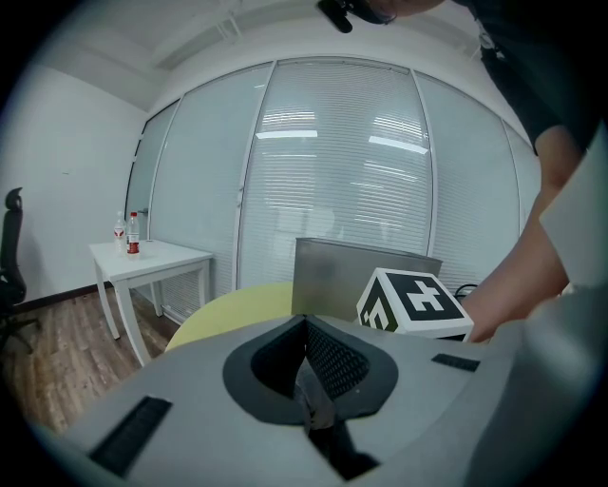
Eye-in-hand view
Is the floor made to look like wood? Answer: Yes, the floor has a wood look.
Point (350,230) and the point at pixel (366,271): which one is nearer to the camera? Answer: point at pixel (366,271)
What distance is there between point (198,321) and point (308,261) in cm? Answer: 32.9
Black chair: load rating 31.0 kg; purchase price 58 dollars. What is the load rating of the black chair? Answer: 31.0 kg
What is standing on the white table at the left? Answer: Two bottles
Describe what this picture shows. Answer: A fisheye view of an office-like room with glass partitions, a gripper in the foreground, a person's arm at the right, and furniture at the left.
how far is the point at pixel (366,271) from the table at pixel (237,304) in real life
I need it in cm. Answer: 39.6
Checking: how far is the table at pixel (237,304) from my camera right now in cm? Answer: 42.3
